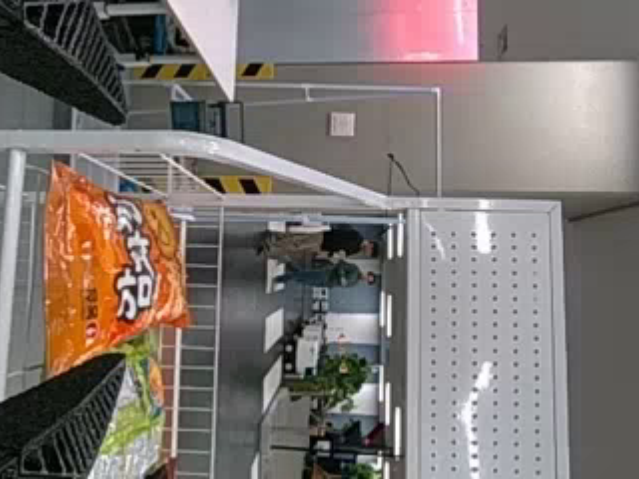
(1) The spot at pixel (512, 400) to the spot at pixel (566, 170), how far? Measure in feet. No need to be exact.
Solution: 7 feet.
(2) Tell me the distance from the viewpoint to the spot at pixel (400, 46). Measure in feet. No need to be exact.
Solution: 8 feet.
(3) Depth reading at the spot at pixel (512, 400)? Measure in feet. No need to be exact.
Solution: 2 feet.
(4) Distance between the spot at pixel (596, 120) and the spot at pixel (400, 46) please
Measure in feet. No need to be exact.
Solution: 3 feet.
